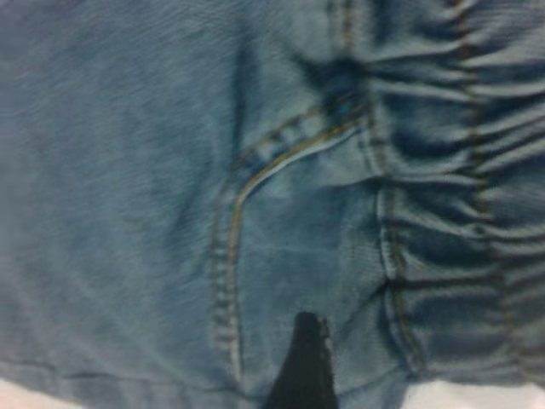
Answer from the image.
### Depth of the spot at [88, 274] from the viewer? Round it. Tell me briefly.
The spot at [88, 274] sits about 22 centimetres away.

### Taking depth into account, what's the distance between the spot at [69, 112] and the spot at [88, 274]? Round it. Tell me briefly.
Roughly 7 centimetres.

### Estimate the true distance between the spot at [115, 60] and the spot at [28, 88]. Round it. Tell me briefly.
~5 centimetres

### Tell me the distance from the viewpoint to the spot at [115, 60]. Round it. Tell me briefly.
Close to 18 centimetres.

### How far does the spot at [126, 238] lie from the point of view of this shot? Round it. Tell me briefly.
It's 20 centimetres away.

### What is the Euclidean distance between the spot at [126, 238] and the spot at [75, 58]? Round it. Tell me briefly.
Around 7 centimetres.

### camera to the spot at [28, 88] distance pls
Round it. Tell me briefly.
Roughly 21 centimetres from the viewpoint.

